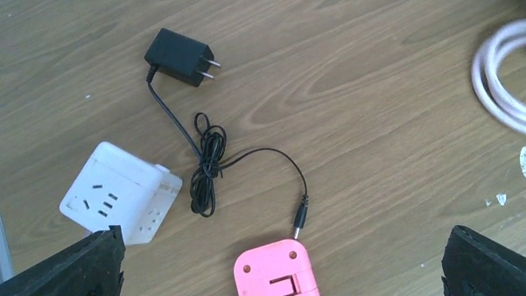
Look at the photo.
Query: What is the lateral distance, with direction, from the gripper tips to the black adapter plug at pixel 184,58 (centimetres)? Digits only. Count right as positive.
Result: -8.3
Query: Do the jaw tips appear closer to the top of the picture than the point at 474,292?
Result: yes
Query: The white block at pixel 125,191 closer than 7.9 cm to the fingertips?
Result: no
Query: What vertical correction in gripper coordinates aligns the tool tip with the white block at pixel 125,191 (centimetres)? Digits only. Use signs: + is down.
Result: 7.0
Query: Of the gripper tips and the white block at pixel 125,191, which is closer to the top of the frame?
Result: the white block at pixel 125,191
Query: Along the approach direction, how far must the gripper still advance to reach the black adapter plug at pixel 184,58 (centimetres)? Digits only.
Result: 22.4
